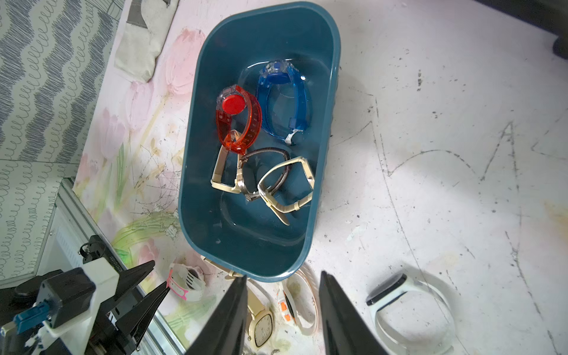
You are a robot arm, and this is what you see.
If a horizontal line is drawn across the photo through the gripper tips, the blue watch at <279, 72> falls above it.
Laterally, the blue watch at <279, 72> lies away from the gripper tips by 0.4 centimeters left.
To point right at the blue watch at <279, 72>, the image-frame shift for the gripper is up.
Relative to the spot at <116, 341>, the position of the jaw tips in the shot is higher.
